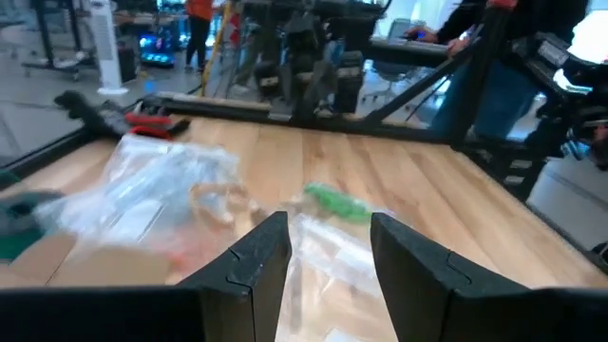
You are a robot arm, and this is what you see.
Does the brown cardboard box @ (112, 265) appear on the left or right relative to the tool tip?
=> Pretty sure it's left.
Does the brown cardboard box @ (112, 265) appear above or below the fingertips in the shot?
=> In the shot, the brown cardboard box @ (112, 265) is below the fingertips.
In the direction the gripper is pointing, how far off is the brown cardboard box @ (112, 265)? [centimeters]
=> 9.5 cm from the fingertips.
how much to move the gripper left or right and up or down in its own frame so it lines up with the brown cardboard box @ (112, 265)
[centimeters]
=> Move 15.6 cm left and 8.7 cm down.
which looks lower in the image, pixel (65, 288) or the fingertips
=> In the image, pixel (65, 288) appears lower than the fingertips.
